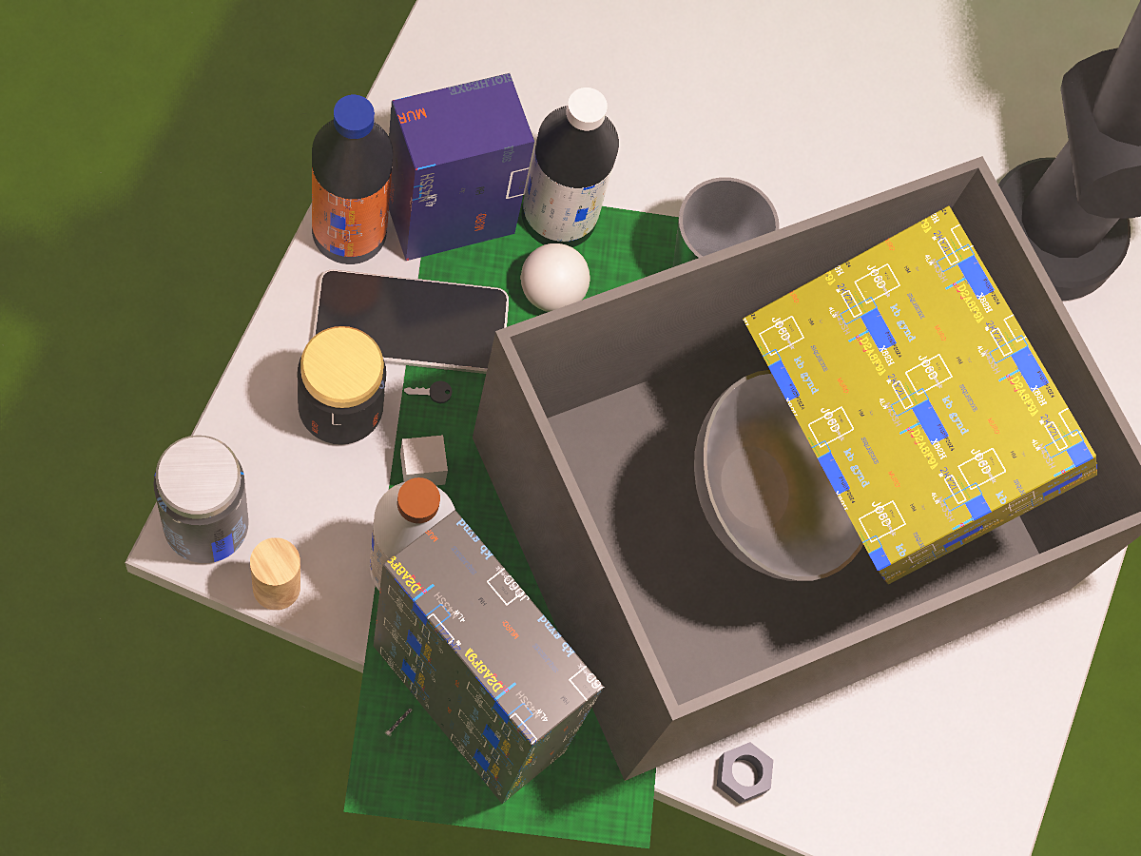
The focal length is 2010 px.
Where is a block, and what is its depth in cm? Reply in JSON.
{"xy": [424, 458], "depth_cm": 157.0}
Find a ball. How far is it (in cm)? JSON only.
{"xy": [554, 277], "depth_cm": 161.5}
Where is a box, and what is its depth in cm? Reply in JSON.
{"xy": [457, 165], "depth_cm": 152.9}
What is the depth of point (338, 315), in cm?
163.1
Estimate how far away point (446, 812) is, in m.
1.511
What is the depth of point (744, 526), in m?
1.501
